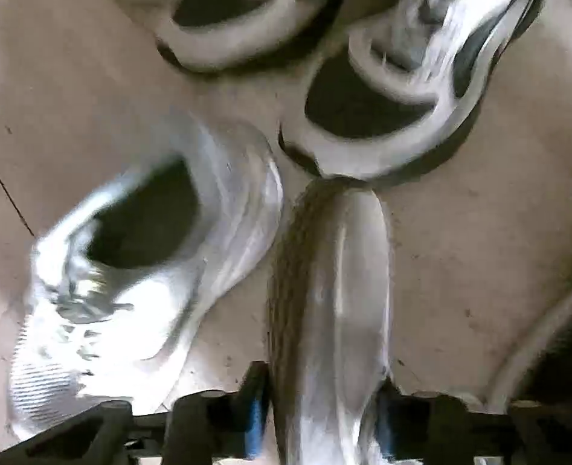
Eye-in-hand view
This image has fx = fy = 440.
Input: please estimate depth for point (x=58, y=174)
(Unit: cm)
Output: 33 centimeters
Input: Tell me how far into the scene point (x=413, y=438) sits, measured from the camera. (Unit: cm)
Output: 9 centimeters
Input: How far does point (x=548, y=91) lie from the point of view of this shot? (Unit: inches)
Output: 11 inches
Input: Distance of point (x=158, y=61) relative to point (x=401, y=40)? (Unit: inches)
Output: 8 inches
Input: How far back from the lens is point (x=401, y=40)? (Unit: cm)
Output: 23 centimeters
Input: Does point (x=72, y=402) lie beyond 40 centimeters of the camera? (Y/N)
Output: N
